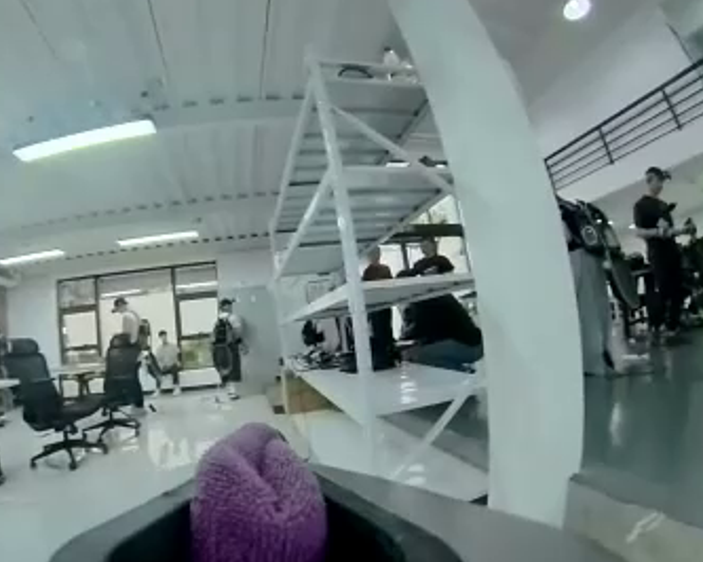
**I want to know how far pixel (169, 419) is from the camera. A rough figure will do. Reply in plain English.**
Seen from the camera, pixel (169, 419) lies at a depth of 10 ft.

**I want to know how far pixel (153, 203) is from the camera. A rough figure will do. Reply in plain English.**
Seen from the camera, pixel (153, 203) lies at a depth of 12 ft.

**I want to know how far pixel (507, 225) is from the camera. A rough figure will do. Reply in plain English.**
Seen from the camera, pixel (507, 225) lies at a depth of 3 ft.

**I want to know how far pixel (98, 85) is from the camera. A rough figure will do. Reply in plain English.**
Seen from the camera, pixel (98, 85) lies at a depth of 6 ft.

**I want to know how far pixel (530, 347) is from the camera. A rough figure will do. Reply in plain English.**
Seen from the camera, pixel (530, 347) lies at a depth of 3 ft.

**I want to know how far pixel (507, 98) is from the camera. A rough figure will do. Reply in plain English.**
Seen from the camera, pixel (507, 98) lies at a depth of 3 ft.

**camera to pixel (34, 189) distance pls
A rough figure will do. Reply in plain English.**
Pixel (34, 189) sits 8 ft from the camera.

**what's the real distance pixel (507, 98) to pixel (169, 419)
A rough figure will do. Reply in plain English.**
Pixel (507, 98) and pixel (169, 419) sit about 14 ft from each other.

